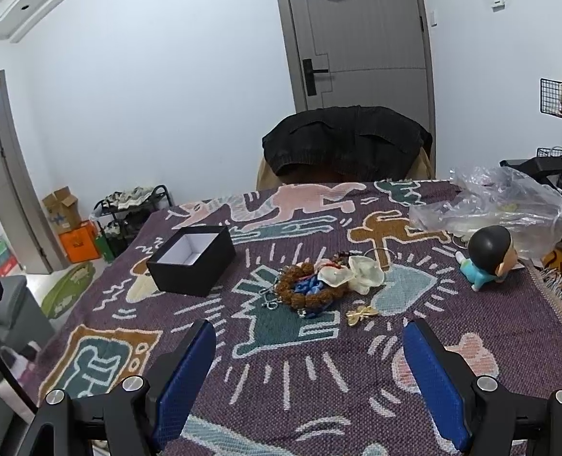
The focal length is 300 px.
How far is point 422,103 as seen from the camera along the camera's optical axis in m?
1.63

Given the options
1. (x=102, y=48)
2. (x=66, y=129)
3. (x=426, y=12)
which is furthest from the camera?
(x=66, y=129)

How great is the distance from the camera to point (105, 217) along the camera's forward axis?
2.08 m

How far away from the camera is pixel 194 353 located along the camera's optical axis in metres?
0.09

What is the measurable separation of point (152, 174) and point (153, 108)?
1.635 feet

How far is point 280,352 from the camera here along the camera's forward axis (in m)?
0.31

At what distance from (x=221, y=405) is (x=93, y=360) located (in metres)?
0.23

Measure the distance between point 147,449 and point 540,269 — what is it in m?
0.49

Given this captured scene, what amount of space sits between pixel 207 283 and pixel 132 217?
187.8 cm

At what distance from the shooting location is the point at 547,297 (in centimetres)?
26.2

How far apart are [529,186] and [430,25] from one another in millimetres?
1607

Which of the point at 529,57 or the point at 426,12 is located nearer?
the point at 529,57

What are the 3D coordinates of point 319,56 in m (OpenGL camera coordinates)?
(0.207, 1.039, -1.569)

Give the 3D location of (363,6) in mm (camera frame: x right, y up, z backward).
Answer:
(450, 1341, -1374)

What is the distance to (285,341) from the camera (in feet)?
1.09

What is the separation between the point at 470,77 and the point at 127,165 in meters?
2.29

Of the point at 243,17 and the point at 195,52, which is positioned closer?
the point at 243,17

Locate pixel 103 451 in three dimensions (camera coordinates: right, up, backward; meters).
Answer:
(-0.209, -0.242, -0.216)

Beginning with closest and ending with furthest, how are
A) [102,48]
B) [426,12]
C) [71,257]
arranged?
1. [426,12]
2. [102,48]
3. [71,257]

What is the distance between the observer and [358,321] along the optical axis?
0.33 m

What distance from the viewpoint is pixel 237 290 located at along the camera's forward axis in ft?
1.43

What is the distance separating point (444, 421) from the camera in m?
0.06

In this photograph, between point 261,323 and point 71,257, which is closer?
point 261,323
